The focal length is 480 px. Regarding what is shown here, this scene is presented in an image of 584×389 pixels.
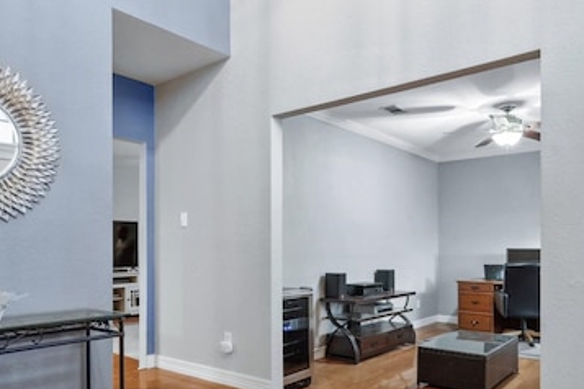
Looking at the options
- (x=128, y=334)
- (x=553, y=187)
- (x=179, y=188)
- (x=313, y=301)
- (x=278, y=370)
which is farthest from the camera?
(x=128, y=334)

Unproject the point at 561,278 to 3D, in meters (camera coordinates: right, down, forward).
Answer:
(1.27, 0.40, 2.22)

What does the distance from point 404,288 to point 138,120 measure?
13.1 feet

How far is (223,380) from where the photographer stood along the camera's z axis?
3576 mm

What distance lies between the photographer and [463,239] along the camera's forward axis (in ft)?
23.4

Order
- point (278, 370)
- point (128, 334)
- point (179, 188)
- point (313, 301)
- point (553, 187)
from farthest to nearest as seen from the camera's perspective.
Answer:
point (128, 334) → point (313, 301) → point (179, 188) → point (278, 370) → point (553, 187)

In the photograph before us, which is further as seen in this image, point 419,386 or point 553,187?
point 419,386

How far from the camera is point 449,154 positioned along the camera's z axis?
7.19 m

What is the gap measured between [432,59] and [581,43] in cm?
72

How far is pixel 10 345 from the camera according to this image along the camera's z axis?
247cm

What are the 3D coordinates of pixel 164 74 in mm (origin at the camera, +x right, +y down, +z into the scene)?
(-1050, -968, 4125)

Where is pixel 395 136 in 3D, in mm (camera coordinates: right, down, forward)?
(1302, -704, 6178)

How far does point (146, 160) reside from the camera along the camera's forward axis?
4240 mm

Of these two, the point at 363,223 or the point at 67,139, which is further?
the point at 363,223

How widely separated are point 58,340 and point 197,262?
1.39 meters

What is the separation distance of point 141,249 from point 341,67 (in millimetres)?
2283

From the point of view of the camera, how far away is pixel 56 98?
278 centimetres

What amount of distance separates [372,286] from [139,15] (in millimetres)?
3301

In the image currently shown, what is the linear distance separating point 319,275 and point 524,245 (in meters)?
3.33

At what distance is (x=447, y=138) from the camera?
625 cm

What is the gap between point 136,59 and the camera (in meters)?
3.84

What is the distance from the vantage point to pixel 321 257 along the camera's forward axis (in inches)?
200

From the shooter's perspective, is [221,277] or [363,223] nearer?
[221,277]
